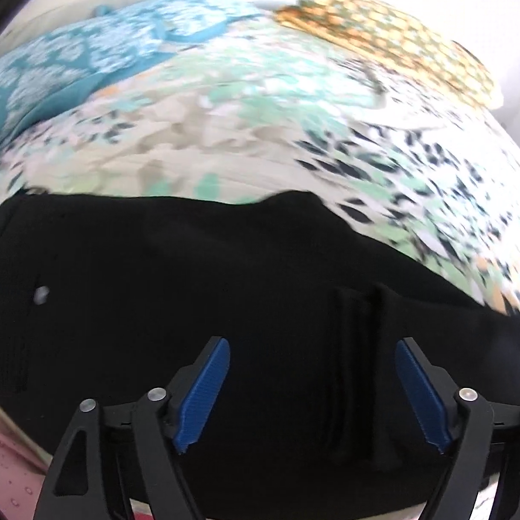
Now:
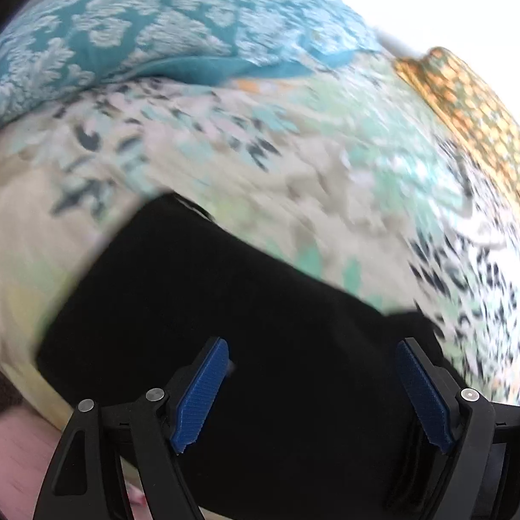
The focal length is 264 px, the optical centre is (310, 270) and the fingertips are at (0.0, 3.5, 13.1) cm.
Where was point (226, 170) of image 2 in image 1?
[82, 159]
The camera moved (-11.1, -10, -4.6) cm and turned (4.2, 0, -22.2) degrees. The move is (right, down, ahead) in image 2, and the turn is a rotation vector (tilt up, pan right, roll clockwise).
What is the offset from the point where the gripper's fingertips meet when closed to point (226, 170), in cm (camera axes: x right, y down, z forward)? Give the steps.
Same point in image 1: (82, 159)
Lens distortion: too large to triangulate
Estimated depth ~ 26.0 cm
Right of the camera ~ -9.1 cm
Down from the camera ~ -10.7 cm
Offset = (right, down, depth) - fingertips = (-9.1, -10.7, 26.0) - (0.0, 3.5, 13.1) = (-9.1, -14.2, 12.9) cm
Is that point where the fingertips would close? no
